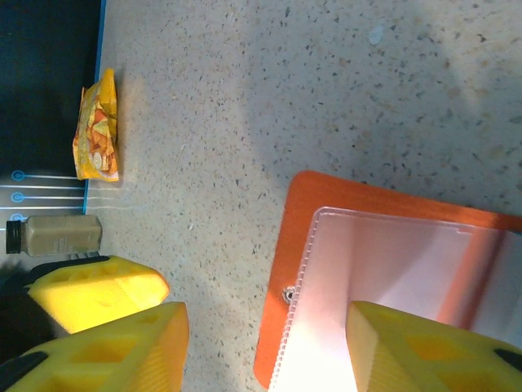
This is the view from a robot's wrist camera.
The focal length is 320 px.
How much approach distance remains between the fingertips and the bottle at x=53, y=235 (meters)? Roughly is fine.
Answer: 0.28
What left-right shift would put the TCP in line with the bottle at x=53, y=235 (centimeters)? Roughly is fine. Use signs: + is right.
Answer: -27
